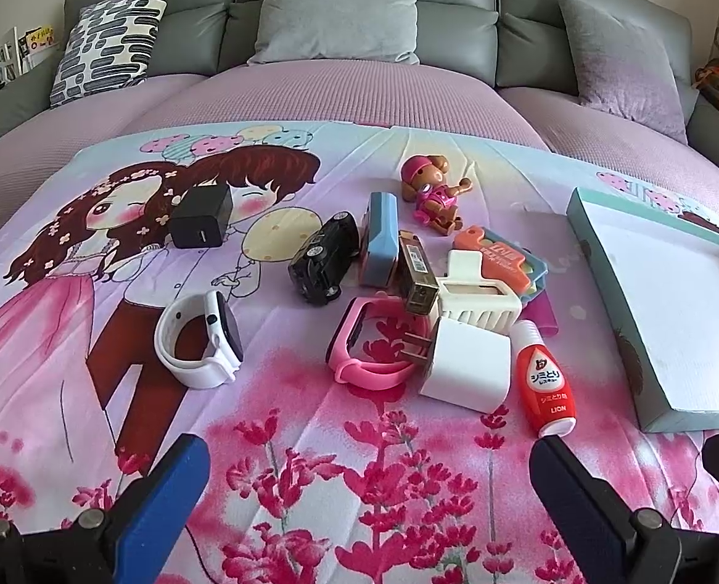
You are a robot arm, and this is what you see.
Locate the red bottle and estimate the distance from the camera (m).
(545,378), 0.183 meters
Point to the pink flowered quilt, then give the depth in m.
(369,554), 0.130 meters
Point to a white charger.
(468,366)
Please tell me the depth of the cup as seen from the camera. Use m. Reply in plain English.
I don't see the cup anywhere in the frame.
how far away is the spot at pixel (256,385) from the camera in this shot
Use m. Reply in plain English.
Seen from the camera, the spot at pixel (256,385) lies at a depth of 0.192 meters.
